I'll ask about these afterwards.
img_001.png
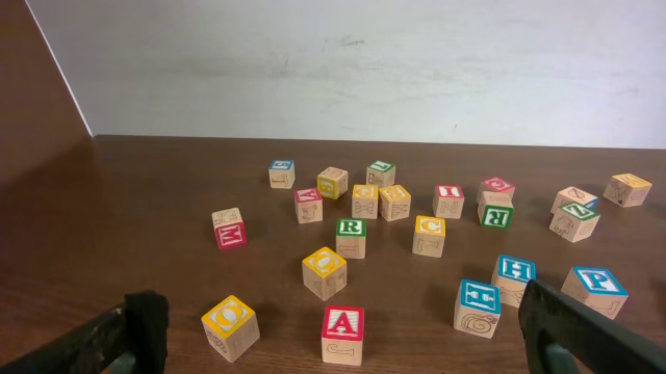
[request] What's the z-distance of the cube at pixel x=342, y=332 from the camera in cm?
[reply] 24.4cm
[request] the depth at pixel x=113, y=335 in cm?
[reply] 7.3cm
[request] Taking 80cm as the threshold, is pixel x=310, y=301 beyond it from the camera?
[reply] no
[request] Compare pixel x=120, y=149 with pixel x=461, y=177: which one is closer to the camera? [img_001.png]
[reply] pixel x=461, y=177
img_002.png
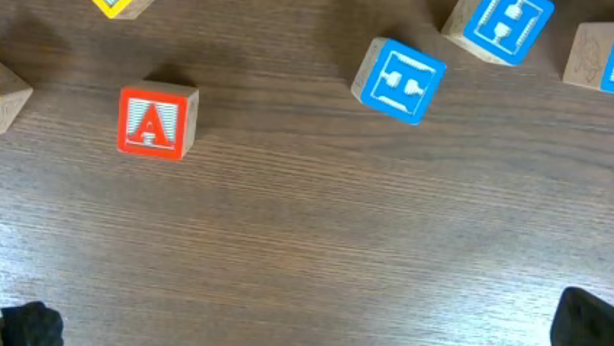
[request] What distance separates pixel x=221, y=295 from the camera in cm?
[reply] 27.2cm
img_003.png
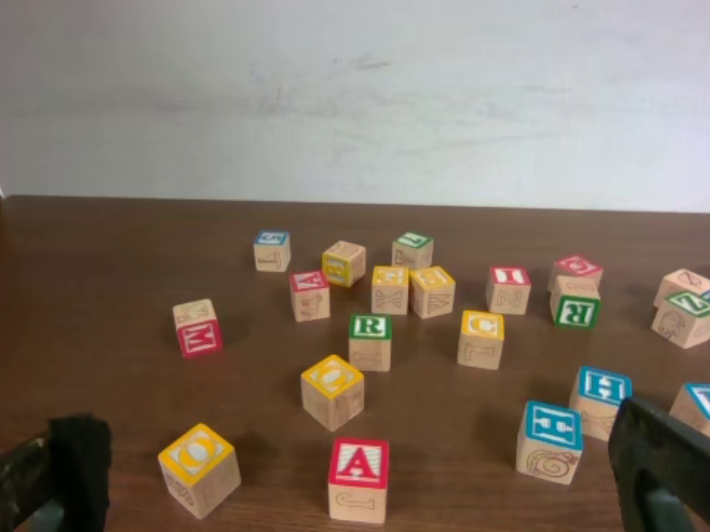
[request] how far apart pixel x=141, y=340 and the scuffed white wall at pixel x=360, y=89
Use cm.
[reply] 36.3cm
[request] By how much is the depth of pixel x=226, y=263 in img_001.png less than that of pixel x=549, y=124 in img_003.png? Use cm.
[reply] 20.7cm
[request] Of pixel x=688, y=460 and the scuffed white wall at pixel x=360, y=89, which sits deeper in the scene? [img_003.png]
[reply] the scuffed white wall at pixel x=360, y=89
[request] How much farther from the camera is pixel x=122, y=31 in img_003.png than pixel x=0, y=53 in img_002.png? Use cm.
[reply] 31.8cm
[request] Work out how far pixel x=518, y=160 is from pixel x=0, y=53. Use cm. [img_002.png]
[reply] 27.2cm
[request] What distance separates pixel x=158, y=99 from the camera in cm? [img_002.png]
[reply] 20.7cm
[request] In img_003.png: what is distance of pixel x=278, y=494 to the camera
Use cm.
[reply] 26.9cm
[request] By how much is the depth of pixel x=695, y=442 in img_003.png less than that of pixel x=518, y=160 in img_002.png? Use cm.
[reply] 18.0cm
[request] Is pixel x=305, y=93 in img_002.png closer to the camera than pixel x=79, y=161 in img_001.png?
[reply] yes
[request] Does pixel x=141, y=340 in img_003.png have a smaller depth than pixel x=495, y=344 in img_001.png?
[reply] no
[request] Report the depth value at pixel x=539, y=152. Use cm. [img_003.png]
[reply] 57.6cm
